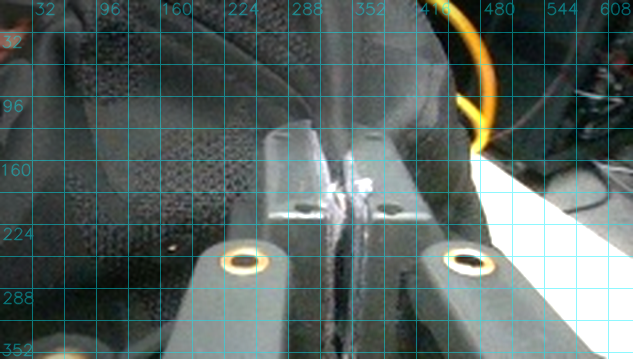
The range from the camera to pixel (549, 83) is 170.1 cm.
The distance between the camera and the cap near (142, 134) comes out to 10.6 cm.
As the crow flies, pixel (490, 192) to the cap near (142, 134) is 59.4 cm.
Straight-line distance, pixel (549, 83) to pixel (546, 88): 1.7 cm.
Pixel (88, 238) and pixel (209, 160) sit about 2.6 cm from each other.
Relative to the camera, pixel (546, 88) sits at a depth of 171.0 cm.
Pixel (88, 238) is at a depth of 9.7 cm.
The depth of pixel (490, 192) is 65.6 cm.
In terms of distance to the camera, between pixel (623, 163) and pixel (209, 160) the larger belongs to pixel (623, 163).
